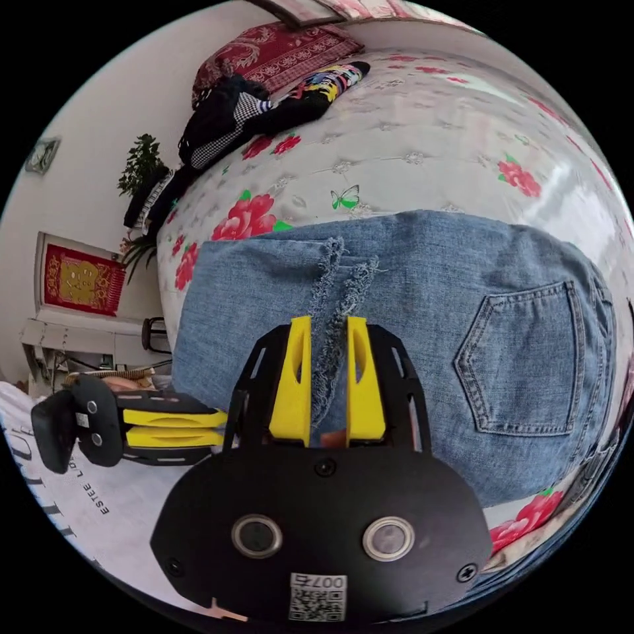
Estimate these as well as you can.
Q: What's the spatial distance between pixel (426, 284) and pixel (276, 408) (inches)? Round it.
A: ~7 inches
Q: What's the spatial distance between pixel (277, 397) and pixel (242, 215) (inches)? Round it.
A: ~17 inches
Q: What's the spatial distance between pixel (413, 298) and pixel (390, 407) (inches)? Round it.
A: ~5 inches
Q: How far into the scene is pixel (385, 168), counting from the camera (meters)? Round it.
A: ~0.23 meters
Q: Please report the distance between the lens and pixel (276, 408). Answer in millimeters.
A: ~68 millimeters
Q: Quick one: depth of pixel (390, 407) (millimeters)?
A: ~66 millimeters
